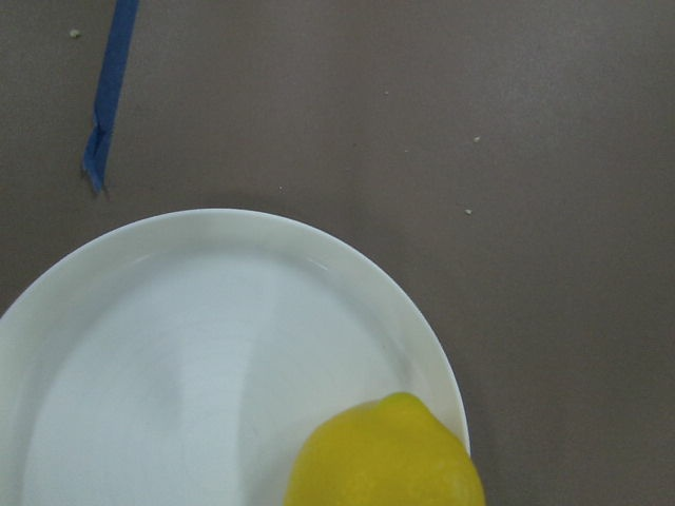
1. Give a pixel on the lemon, and its distance along the optical axis in millimeters. If it isn't there, say 'none'.
<384, 456>, 159 mm
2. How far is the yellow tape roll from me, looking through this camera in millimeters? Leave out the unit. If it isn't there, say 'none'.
none
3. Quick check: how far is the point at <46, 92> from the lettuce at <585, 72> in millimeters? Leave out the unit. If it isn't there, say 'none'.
none
4. Is the point at <613, 208> less than 100 mm from the camera?
nope
5. Give a pixel on the plate, and its distance along the optical axis in millimeters. If it isn't there, say 'none'.
<201, 337>, 192 mm
